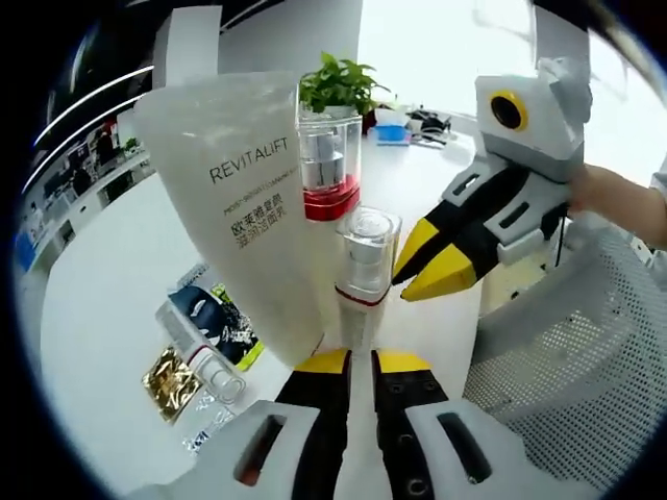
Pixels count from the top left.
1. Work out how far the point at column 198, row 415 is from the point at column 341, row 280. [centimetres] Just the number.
17.1
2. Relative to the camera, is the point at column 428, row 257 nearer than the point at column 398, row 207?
Yes.
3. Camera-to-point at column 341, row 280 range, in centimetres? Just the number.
11.4
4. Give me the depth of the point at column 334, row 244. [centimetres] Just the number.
10.7
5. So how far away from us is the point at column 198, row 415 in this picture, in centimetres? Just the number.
11.2
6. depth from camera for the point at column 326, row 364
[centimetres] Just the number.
9.2
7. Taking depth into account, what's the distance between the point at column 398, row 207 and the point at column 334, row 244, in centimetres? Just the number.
27.4
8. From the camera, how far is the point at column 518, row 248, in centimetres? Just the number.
9.8
